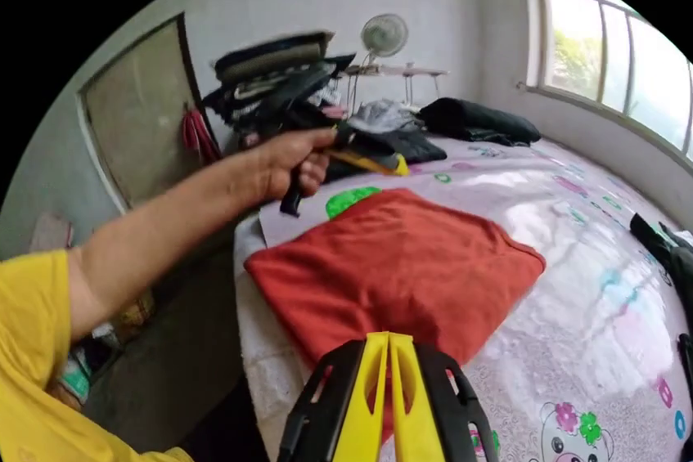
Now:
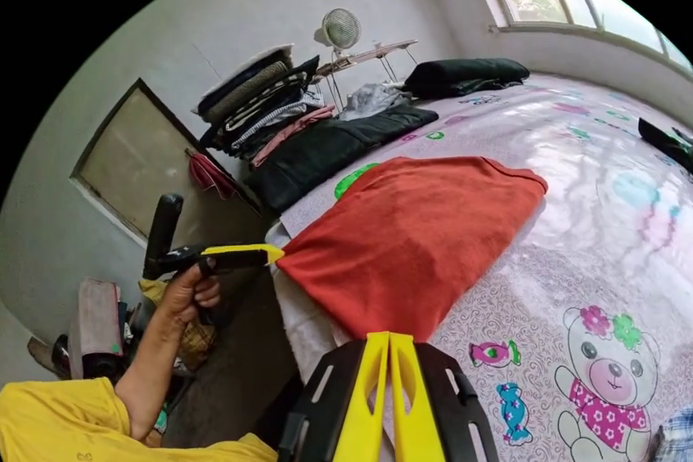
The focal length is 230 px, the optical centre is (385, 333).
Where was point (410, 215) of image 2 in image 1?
[414, 266]
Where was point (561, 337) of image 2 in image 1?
[536, 431]
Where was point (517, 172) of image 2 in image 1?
[522, 246]
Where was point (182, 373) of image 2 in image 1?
[112, 343]
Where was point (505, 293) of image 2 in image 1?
[493, 380]
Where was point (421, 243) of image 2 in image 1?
[423, 307]
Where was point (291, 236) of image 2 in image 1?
[268, 241]
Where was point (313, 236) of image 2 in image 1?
[300, 250]
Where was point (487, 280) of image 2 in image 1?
[478, 361]
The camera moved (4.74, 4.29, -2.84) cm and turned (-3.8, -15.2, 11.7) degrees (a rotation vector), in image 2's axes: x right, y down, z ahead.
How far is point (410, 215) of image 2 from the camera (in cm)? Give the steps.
Match in image 1: (414, 266)
Lens distortion: too large to triangulate
Estimated depth ≈ 25.8 cm
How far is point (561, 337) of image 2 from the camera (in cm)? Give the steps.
Match in image 1: (536, 431)
Lens distortion: too large to triangulate
Estimated depth ≈ 16.7 cm
